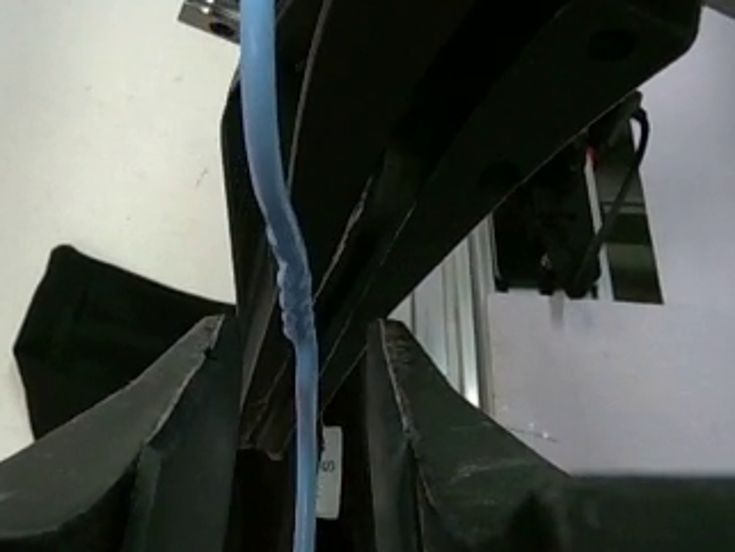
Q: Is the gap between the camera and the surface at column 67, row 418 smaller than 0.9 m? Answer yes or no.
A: yes
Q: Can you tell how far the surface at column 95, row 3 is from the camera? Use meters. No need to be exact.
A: 0.67 m
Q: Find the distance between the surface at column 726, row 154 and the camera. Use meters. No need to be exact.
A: 0.67 m
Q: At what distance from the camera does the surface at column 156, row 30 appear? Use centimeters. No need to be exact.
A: 67 cm
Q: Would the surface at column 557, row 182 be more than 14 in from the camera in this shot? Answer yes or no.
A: yes
